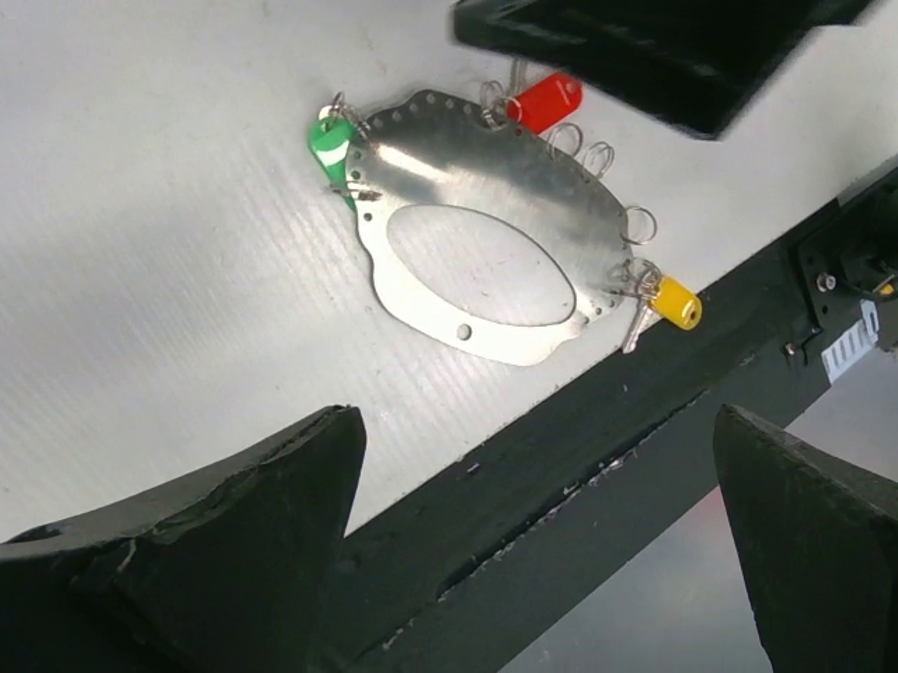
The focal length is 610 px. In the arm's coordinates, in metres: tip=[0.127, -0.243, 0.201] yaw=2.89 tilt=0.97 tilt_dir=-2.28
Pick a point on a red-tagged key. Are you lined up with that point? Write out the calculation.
Red-tagged key: pixel (552, 98)
Going straight down, the gripper lands at: (348, 367)
Error right in the picture ~ 0.101 m
Error up in the picture ~ 0.141 m
Picture right, in the arm's axes = (cos(yaw), sin(yaw)) = (cos(2.89), sin(2.89)) = (-0.969, 0.249)
Picture up, in the arm's axes = (-sin(yaw), cos(yaw)) = (-0.249, -0.969)
Move = error right * picture right + error up * picture up = 0.101 * (-0.969, 0.249) + 0.141 * (-0.249, -0.969) = (-0.133, -0.111) m
New position = tip + move = (0.127, -0.243) + (-0.133, -0.111) = (-0.006, -0.354) m
Length of the move = sqrt((-0.133)**2 + (-0.111)**2) = 0.173 m
Lined up (within 0.02 m)? 0.173 >= 0.02, so no
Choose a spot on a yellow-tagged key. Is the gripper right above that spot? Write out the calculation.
Yellow-tagged key: pixel (675, 304)
Going straight down, the gripper lands at: (348, 367)
Error right in the picture ~ 0.191 m
Error up in the picture ~ 0.033 m
Picture right, in the arm's axes = (cos(yaw), sin(yaw)) = (cos(2.89), sin(2.89)) = (-0.969, 0.249)
Picture up, in the arm's axes = (-sin(yaw), cos(yaw)) = (-0.249, -0.969)
Move = error right * picture right + error up * picture up = 0.191 * (-0.969, 0.249) + 0.033 * (-0.249, -0.969) = (-0.193, 0.016) m
New position = tip + move = (0.127, -0.243) + (-0.193, 0.016) = (-0.066, -0.227) m
Length of the move = sqrt((-0.193)**2 + 0.016**2) = 0.194 m
Lined up (within 0.02 m)? 0.194 >= 0.02, so no
